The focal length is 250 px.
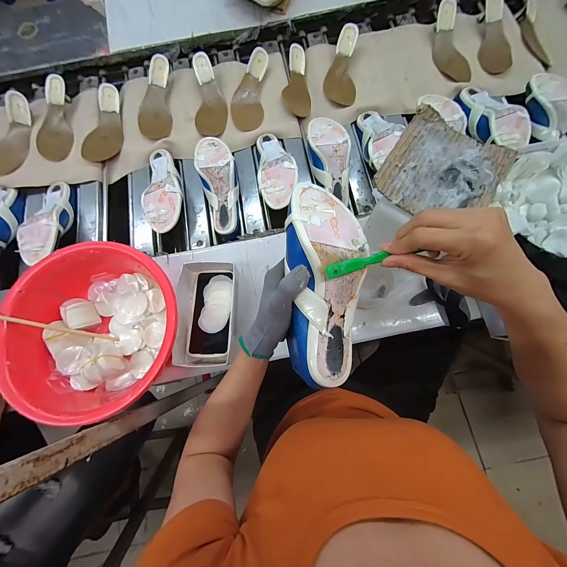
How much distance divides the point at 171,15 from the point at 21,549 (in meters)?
1.302

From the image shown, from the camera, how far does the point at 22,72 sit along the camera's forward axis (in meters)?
0.709

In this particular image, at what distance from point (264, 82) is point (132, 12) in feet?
1.462

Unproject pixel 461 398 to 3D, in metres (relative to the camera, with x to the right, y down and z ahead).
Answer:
(0.831, 0.537, 1.163)

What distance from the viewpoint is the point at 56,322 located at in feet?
1.500

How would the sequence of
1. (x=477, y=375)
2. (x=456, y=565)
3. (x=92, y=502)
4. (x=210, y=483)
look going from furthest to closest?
(x=477, y=375) → (x=92, y=502) → (x=210, y=483) → (x=456, y=565)

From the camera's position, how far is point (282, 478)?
0.238 meters

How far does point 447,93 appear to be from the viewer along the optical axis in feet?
2.129

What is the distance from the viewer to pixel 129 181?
0.636 m

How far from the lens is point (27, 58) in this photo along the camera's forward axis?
0.704 m

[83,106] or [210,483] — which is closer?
[210,483]

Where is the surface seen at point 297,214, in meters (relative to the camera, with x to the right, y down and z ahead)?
(0.015, -0.074, 0.267)

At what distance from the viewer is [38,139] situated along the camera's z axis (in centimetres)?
67.3

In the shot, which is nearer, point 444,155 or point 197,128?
point 444,155

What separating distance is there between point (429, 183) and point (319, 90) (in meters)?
0.506

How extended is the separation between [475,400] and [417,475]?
1217 millimetres

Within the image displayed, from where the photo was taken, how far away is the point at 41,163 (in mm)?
652

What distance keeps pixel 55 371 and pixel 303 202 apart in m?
0.507

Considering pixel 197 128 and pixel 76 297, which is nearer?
pixel 76 297

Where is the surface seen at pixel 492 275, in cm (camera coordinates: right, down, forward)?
(17.2, -0.7, 20.5)

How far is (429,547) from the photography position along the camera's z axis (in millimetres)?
180

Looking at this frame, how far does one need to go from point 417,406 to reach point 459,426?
0.864 metres

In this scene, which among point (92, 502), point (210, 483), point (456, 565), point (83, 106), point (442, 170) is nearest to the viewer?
point (456, 565)
